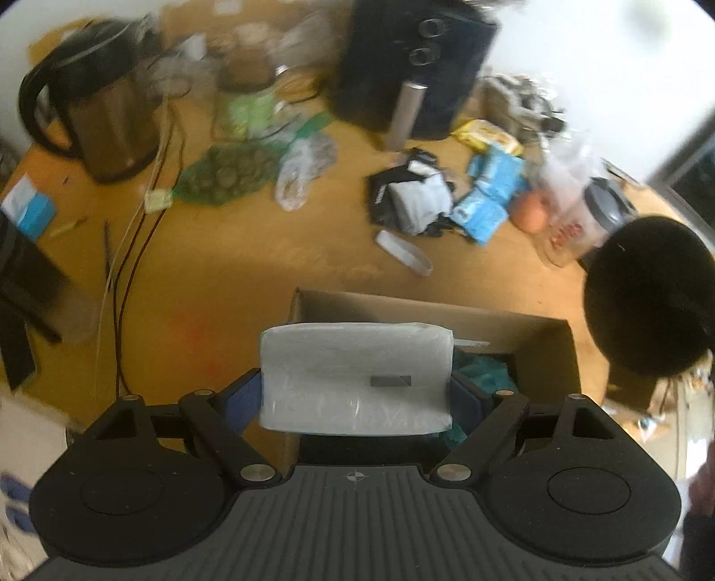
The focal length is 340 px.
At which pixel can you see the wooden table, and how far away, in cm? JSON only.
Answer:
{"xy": [250, 277], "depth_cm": 39.5}

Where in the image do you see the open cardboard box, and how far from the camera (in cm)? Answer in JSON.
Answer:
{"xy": [549, 349], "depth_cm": 28.2}

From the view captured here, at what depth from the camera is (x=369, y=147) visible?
527 mm

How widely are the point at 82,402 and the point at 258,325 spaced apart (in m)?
0.257

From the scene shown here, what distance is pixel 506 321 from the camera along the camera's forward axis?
10.46 inches

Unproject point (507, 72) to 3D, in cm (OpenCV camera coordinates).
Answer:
(41.0, -60.0, 67.1)

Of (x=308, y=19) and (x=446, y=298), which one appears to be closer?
(x=446, y=298)

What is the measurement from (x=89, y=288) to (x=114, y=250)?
6.5 centimetres

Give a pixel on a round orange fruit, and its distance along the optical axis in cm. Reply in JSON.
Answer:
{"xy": [529, 210], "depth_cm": 48.6}

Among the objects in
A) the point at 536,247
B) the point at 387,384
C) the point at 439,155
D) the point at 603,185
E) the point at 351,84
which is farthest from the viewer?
the point at 439,155

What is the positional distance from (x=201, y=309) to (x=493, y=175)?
0.508 meters

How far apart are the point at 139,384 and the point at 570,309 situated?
2.114ft

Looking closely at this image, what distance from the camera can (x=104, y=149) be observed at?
353 millimetres

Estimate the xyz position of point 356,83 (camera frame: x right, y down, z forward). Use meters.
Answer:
(0.003, -0.344, 0.459)

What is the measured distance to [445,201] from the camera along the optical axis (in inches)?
17.50

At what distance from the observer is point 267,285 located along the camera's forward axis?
0.396m

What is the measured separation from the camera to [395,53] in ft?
1.276

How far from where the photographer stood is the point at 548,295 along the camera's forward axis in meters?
0.481

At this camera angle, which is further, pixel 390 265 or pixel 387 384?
pixel 390 265

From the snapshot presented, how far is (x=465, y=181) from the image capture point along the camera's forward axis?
1.775ft
